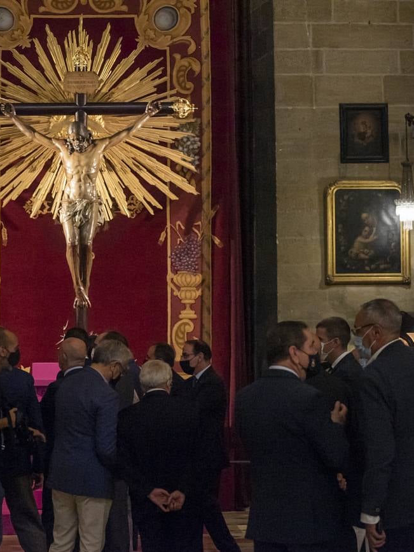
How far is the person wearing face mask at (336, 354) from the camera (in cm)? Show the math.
Edges: (328, 317), (348, 385)
Physical size ≈ 35.2 cm
Size in pixels = √((348 - 328)² + (385 - 317)²) = 71 px
Focal length ≈ 1160 px
Depth = focal length · physical size / size in pixels = 1160 · 35.2 / 71 = 575.1 cm
